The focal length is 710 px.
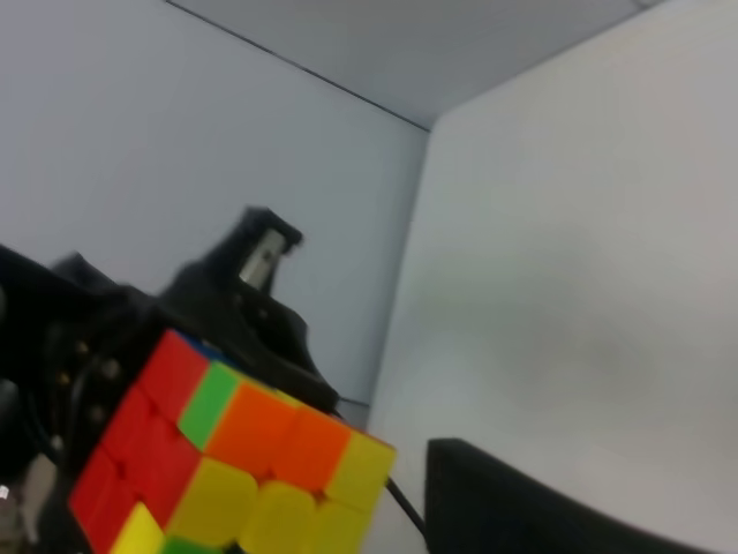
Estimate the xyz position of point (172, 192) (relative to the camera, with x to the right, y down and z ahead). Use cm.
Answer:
(-25.0, -12.2, 87.4)

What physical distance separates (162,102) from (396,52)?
293mm

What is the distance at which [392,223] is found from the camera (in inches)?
40.45

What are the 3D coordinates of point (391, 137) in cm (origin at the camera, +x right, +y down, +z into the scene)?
(2.3, -22.4, 103.2)

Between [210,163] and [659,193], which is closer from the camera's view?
[659,193]

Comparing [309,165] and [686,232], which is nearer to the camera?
[686,232]

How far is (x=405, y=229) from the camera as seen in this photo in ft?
3.398

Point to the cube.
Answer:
(232, 473)

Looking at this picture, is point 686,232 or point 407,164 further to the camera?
point 407,164

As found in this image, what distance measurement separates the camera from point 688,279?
53.5cm

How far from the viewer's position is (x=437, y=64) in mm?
877

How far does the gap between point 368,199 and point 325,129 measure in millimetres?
113

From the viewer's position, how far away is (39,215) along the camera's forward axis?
803mm

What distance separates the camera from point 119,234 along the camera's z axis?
2.760ft

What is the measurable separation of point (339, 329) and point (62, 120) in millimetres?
427

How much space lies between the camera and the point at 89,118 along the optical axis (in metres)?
0.832

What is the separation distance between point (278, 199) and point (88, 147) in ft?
0.780

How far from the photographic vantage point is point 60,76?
2.685 ft
